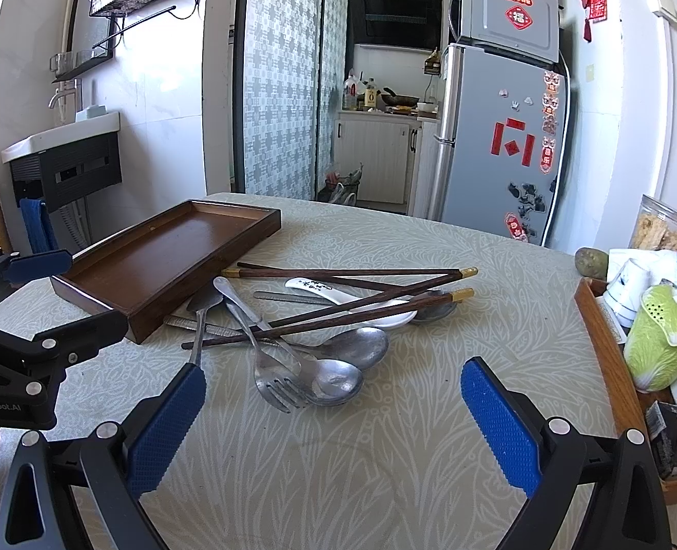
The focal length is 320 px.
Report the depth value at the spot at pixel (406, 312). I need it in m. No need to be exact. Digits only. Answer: 0.25
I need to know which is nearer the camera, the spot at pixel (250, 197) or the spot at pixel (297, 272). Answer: spot at pixel (297, 272)
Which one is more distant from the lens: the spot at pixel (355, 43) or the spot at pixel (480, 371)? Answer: spot at pixel (355, 43)
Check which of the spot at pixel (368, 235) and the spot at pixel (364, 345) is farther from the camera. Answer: spot at pixel (368, 235)
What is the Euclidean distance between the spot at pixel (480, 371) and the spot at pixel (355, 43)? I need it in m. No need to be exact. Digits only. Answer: 2.79
